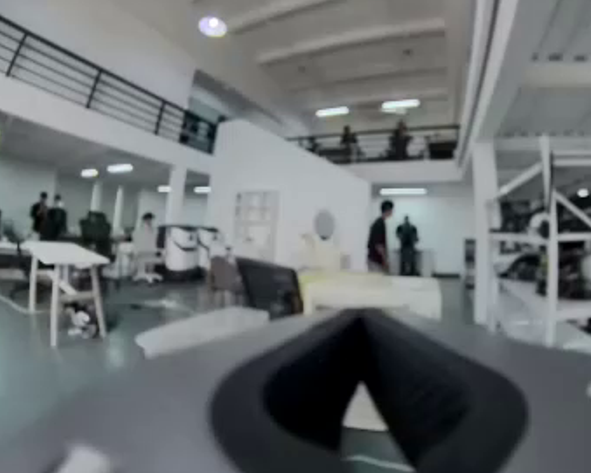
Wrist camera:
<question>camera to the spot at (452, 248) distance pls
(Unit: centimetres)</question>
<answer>538.8 centimetres</answer>
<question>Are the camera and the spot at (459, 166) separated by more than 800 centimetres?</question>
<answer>no</answer>
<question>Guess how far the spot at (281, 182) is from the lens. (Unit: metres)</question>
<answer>5.030 metres</answer>
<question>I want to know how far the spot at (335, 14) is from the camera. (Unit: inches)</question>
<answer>177.9 inches</answer>
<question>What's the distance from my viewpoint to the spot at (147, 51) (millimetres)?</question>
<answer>4187 millimetres</answer>
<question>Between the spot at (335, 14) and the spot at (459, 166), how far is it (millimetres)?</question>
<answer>4435 millimetres</answer>
